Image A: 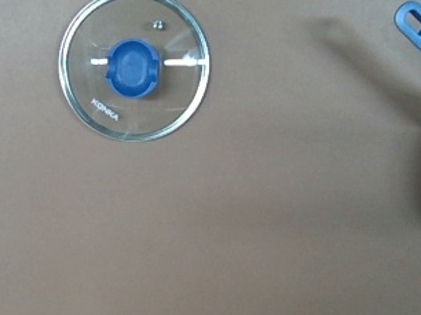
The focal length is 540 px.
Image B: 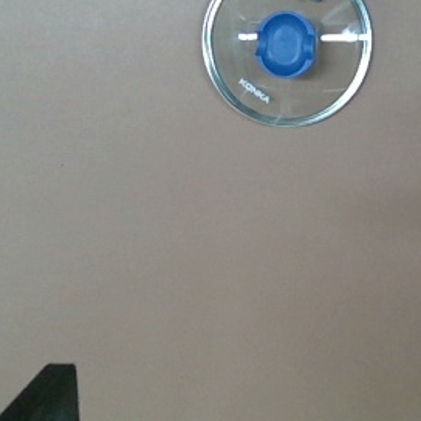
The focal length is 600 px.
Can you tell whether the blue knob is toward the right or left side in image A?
left
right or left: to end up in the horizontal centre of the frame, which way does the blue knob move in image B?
left
